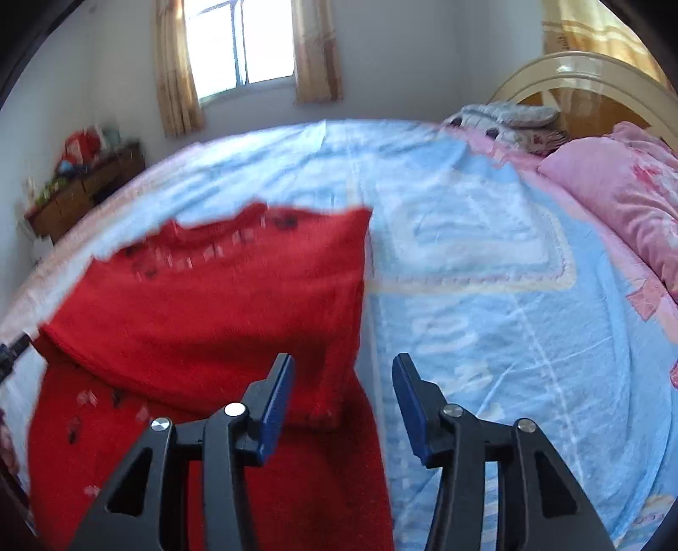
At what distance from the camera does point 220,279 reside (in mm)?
207

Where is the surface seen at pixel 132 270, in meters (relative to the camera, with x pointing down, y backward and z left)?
(-0.027, -0.250, 0.263)

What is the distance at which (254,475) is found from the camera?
0.331ft

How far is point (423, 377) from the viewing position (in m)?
0.14

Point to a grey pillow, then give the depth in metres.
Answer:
(509, 117), 0.660 metres

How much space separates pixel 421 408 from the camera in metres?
0.08

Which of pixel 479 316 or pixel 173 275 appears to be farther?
pixel 173 275

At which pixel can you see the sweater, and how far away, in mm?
(204,297), 186 mm

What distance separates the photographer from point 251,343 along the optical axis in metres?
0.15

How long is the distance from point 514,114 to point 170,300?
1.16 metres

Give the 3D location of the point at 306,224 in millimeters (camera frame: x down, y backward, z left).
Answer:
(-71, -264, 36)

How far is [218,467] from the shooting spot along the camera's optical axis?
1.93 inches

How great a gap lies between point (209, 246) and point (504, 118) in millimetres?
1067

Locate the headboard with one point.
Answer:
[589, 81]

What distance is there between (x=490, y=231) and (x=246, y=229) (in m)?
0.28

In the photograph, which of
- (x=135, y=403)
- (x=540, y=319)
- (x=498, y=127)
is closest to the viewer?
(x=135, y=403)

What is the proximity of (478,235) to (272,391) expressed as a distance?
26.0 cm

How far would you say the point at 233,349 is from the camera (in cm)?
14.5

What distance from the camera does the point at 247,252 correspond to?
238mm
